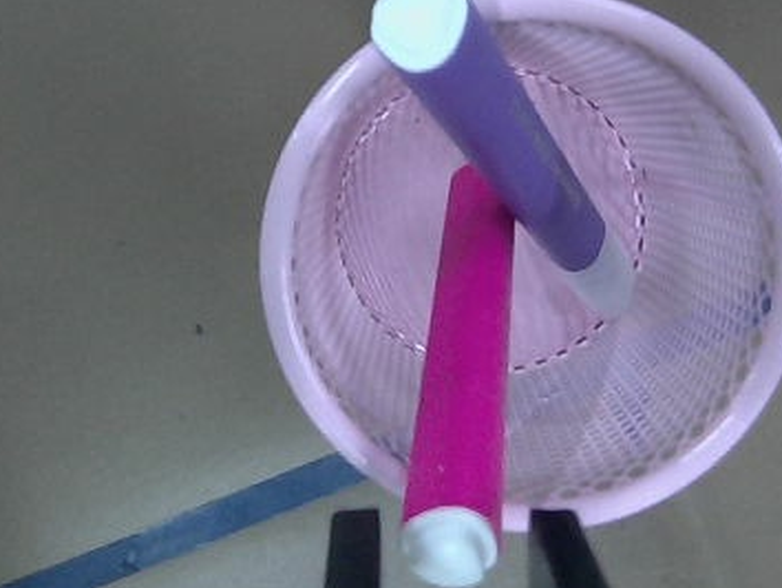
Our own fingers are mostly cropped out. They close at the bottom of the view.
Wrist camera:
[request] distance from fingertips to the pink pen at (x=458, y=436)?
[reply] 2.2 centimetres
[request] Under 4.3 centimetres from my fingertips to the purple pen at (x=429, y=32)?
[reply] no
